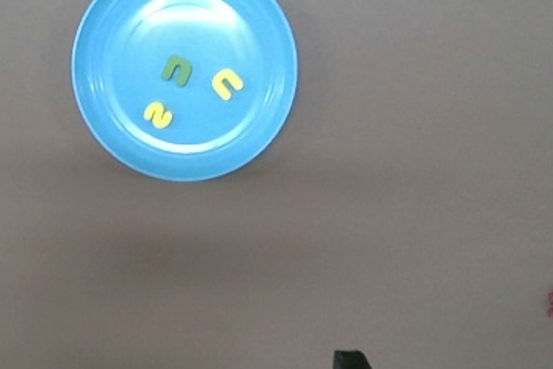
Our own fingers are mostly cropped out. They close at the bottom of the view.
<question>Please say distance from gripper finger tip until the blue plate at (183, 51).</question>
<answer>approximately 39.7 cm</answer>
